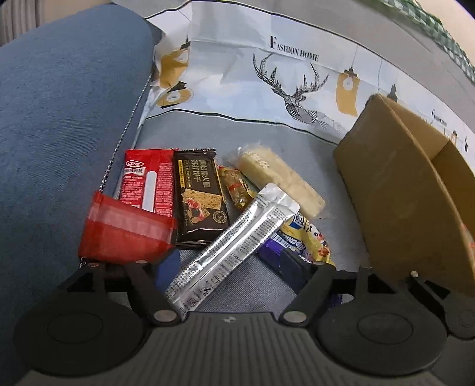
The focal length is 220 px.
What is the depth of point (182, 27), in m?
0.263
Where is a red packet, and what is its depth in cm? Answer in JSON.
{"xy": [121, 233], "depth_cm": 15.9}
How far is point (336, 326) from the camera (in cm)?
5.2
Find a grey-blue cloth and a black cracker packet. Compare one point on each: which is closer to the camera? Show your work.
Grey-blue cloth: pixel (73, 77), depth ≈ 10.9 cm
Black cracker packet: pixel (203, 217), depth ≈ 19.8 cm
Compare the depths: 10.9 < 19.8
Closer: grey-blue cloth
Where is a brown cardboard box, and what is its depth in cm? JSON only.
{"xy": [409, 183], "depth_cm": 18.0}
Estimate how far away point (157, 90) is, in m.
0.343
